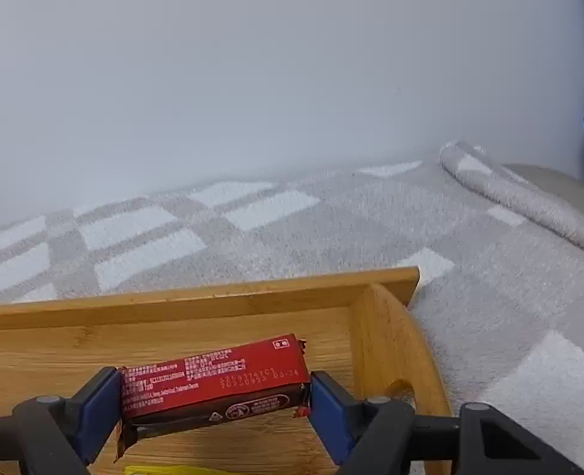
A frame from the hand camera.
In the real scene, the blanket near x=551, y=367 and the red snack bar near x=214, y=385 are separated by 0.19 m, point to point.
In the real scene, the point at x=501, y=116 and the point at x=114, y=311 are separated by 0.48 m, point to point.
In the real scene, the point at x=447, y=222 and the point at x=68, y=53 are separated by 0.45 m, point to point.
